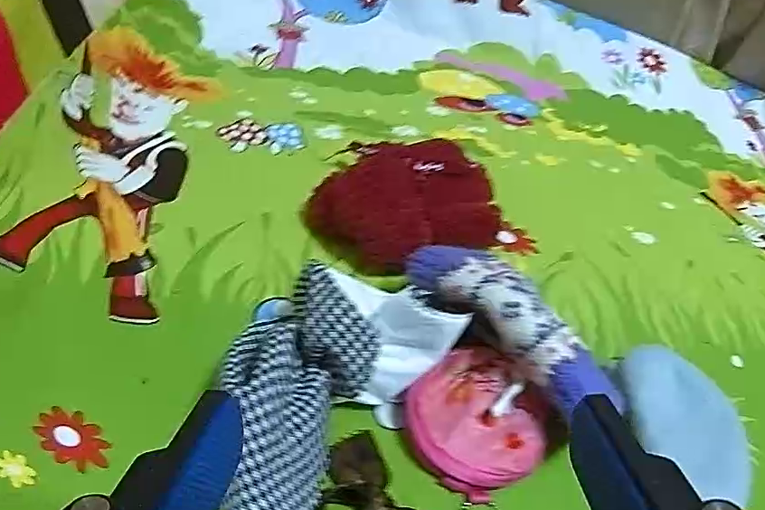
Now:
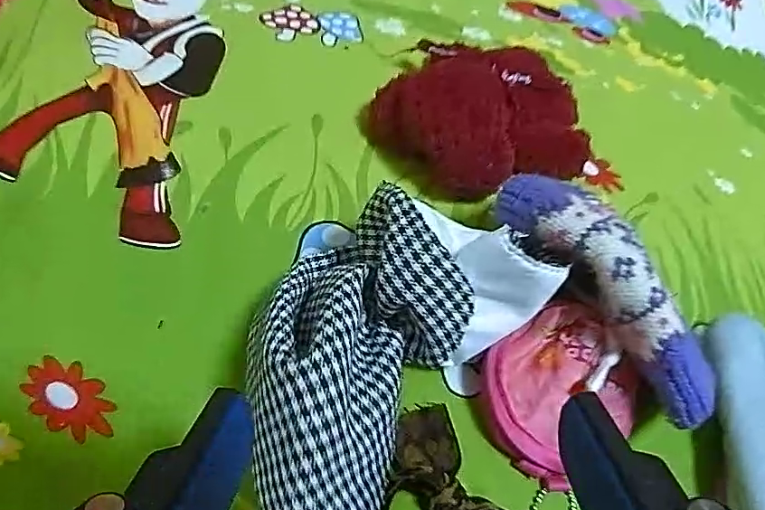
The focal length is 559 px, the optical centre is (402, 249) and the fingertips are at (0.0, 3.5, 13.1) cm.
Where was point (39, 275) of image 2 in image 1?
[45, 343]
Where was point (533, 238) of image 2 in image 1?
[436, 294]
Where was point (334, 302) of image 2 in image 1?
[276, 354]
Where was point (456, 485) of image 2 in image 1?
[385, 496]
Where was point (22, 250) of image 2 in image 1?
[31, 324]
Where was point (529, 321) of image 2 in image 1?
[440, 362]
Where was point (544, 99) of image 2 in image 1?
[457, 182]
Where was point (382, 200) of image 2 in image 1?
[306, 272]
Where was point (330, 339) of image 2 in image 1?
[273, 382]
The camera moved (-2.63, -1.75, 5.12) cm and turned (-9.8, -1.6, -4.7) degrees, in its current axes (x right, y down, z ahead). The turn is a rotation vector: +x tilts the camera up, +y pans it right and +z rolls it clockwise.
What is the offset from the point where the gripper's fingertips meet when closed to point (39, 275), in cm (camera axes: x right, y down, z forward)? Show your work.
In image 1: (45, 343)
Lens distortion: too large to triangulate
Depth by eye: about 18.1 cm
Right of the camera: about -13.9 cm
Down from the camera: about 1.0 cm
From the fingertips = (right, down, depth) - fingertips = (-13.9, 1.0, 18.1) - (0.0, 3.5, 13.1) = (-13.9, -2.5, 5.0) cm
Is that point where the fingertips would close? no
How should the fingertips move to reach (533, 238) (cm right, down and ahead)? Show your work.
In image 1: (436, 294)
Lens distortion: small
Corrected for the turn = (436, 294) rotated by (9.8, 1.6, 4.7) degrees = (452, 202)
Disparity in x = 452 - 533 = -81 px
Pixels from centre = 452 - 402 = 50 px
Depth = (focal length * move right - pixels from centre * move ahead) / disparity = (559 * (-2.63) - 50 * 5.12) / (-81) = (-1470.17 - 256) / (-81) = -1726.17 / (-81) = 21.3 cm
Right of the camera = (x - centre x) * depth / focal length = (533 - 402) * 21.3 / 559 = 5.0 cm
Down from the camera = (y - centre y) * depth / focal length = (238 - 249) * 21.3 / 559 = -0.4 cm
From the fingertips = (right, down, depth) - fingertips = (5.0, -0.4, 21.3) - (0.0, 3.5, 13.1) = (5.0, -3.9, 8.2) cm
Is that point where the fingertips would close? no
